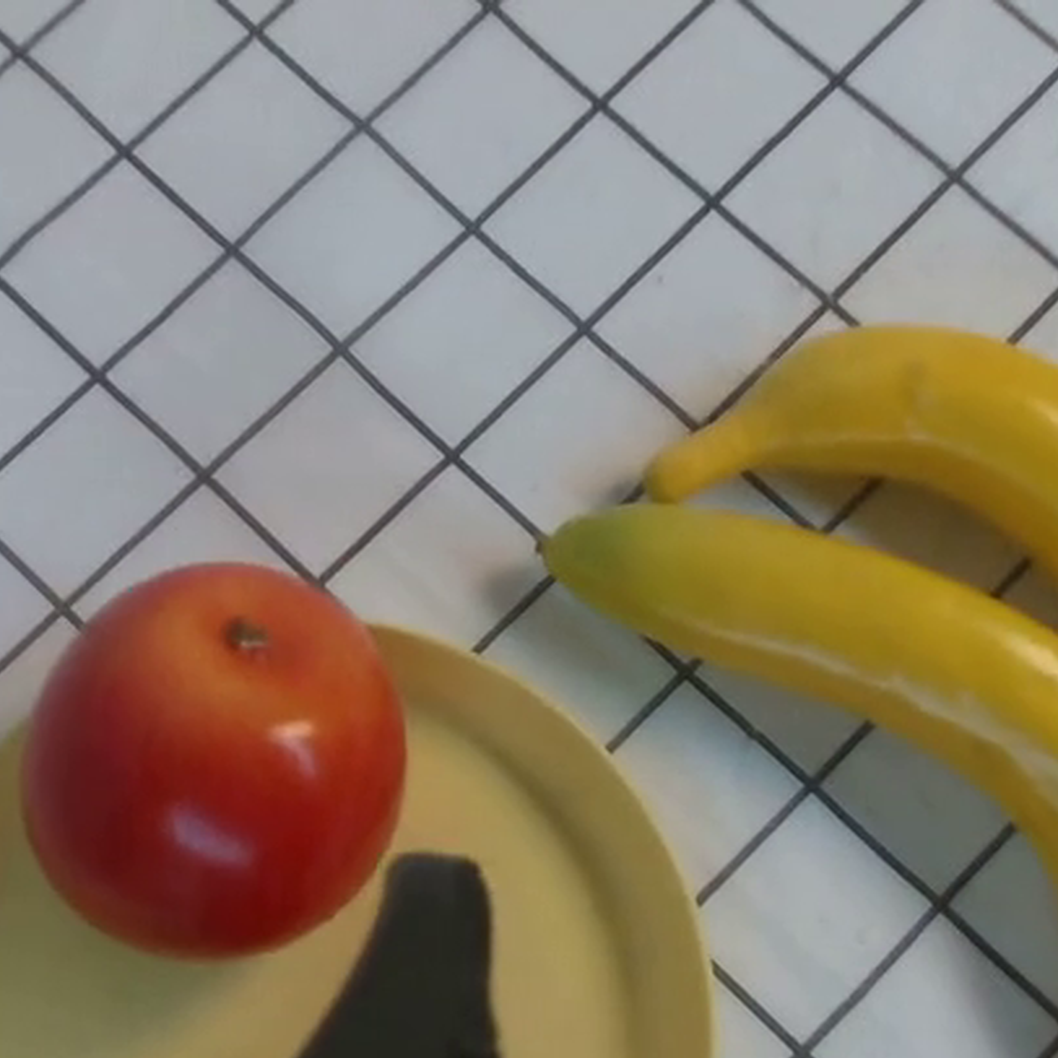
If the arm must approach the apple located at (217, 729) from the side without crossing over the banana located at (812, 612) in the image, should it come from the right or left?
Left
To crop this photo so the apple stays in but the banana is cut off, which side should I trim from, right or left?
Right
